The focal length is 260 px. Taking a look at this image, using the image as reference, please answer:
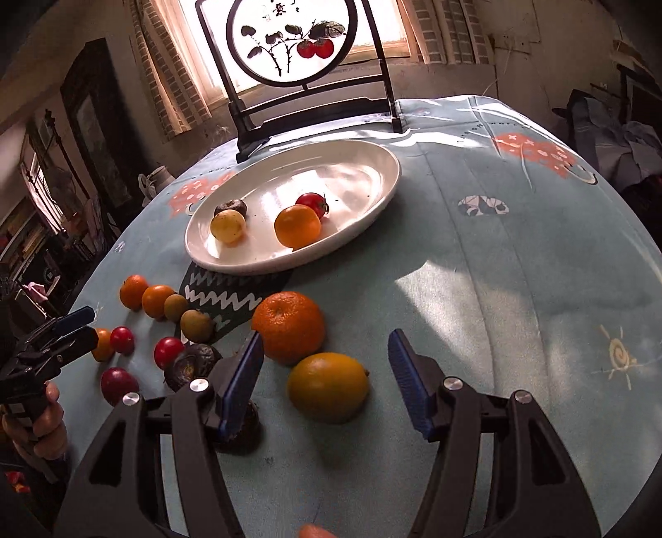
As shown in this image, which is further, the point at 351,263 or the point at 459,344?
the point at 351,263

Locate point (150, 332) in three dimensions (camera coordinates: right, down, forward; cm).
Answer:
(-18.8, 6.6, 21.6)

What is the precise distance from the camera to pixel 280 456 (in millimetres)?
115

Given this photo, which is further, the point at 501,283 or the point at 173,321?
the point at 173,321

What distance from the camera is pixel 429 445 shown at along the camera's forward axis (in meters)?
0.096

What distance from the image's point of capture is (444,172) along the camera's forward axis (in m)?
0.252

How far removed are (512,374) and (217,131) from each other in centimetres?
136.3

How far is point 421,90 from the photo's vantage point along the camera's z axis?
0.840m

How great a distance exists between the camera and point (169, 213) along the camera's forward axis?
1.356 feet

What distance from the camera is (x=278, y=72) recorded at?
42.1 cm

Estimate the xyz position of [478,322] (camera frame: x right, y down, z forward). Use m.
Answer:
(0.090, 0.032, 0.132)

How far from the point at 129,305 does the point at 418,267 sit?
0.318 m

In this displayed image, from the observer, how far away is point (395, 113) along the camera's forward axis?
0.406 meters

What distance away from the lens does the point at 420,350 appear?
135 mm

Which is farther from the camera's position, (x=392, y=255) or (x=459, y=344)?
(x=392, y=255)

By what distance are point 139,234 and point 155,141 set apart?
4.303 feet

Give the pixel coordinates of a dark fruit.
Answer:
(244, 430)

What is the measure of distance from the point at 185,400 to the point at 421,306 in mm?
141
